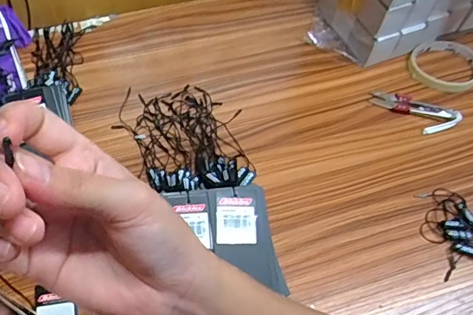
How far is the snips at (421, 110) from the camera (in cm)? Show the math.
Opposite edges: (369, 99), (457, 123)
Physical size: about 11.0 cm
Size in the image = sqrt((457 - 369)^2 + (123 - 99)^2) = 91 px
Focal length: about 450 px
Depth = focal length * physical size / size in the image = 450 * 11.0 / 91 = 54.4 cm
